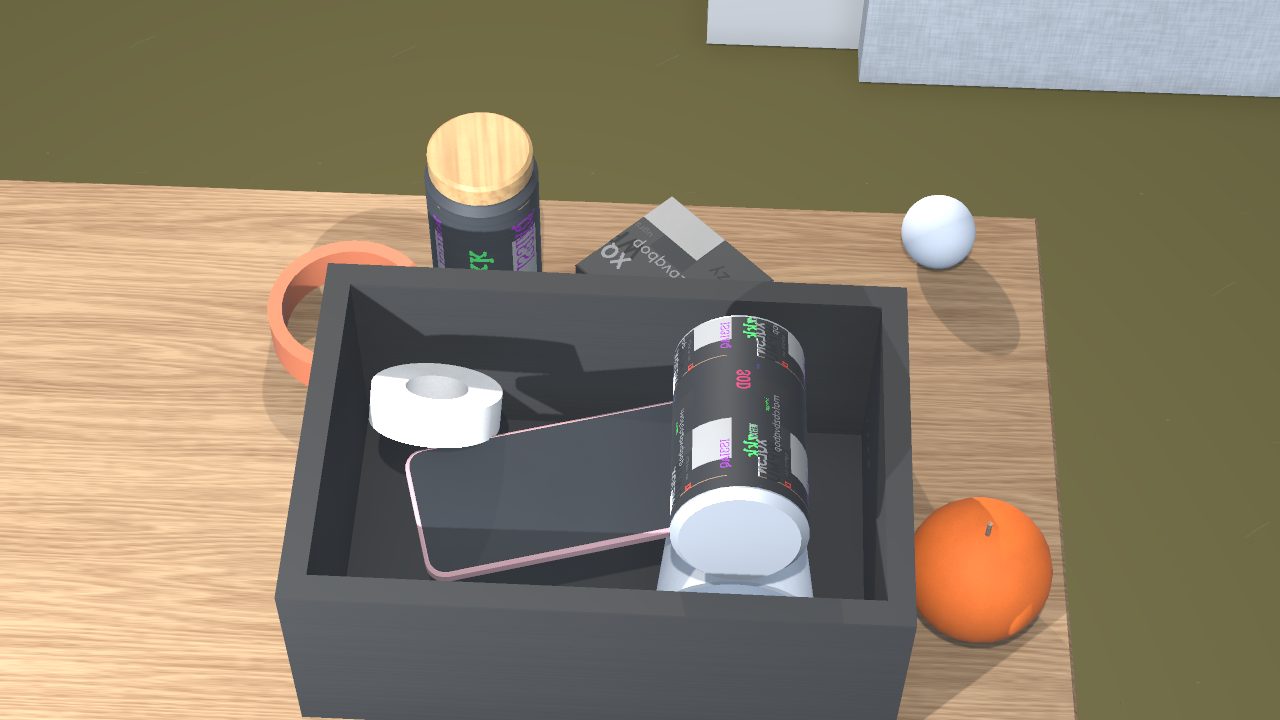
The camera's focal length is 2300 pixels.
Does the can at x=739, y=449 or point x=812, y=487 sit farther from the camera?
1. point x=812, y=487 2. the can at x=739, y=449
1

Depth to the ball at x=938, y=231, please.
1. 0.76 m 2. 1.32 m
2

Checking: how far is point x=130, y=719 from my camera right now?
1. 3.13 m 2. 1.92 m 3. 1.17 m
3

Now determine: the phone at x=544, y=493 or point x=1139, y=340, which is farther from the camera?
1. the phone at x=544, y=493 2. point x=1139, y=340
2

